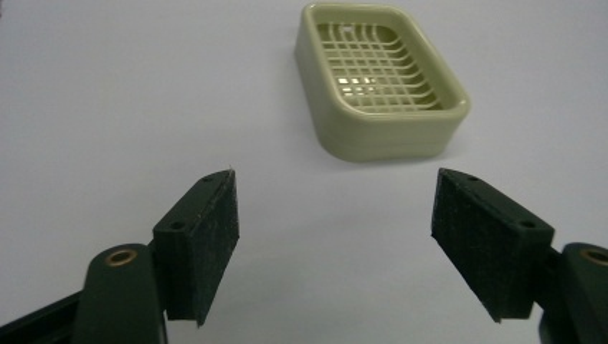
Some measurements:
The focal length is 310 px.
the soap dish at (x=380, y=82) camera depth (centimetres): 21
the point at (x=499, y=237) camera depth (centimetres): 7
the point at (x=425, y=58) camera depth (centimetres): 21
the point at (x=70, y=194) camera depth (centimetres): 15
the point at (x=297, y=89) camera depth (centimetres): 21
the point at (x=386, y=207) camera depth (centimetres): 17
